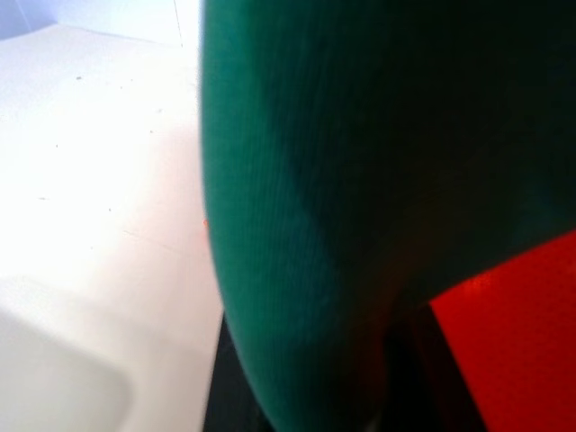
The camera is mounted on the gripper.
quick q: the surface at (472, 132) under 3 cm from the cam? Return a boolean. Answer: False
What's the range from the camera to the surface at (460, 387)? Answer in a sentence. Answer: The z-distance from the camera to the surface at (460, 387) is 6.4 cm.
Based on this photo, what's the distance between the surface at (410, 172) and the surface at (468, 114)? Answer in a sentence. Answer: In the real scene, the surface at (410, 172) and the surface at (468, 114) are separated by 1.7 cm, point to point.
